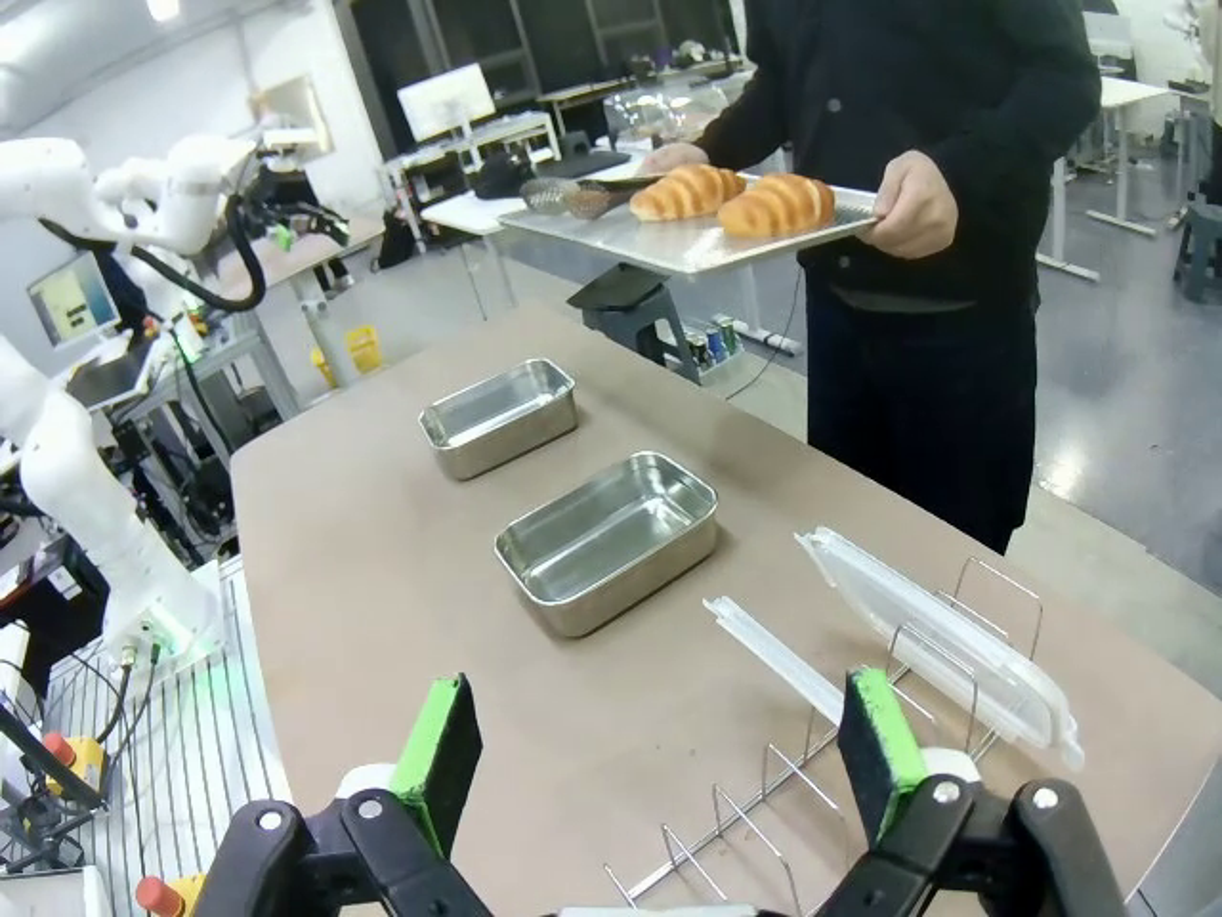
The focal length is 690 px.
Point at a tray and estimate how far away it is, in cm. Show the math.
Position in the image: (587, 554)
Opposite edges: (525, 595), (700, 482)
Span in pixels = sqrt((700 - 525)^2 + (595 - 482)^2) = 208 px
Physical span: about 19.0 cm
Distance from the camera = focal length * physical span / span in pixels = 690 * 19.0 / 208 = 63.0 cm
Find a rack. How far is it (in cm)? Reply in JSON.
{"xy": [732, 812], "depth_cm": 41.6}
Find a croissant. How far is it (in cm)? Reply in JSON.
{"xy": [795, 195], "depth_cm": 52.5}
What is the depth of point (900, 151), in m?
0.59
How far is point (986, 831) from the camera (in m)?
0.08
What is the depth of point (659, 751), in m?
0.47
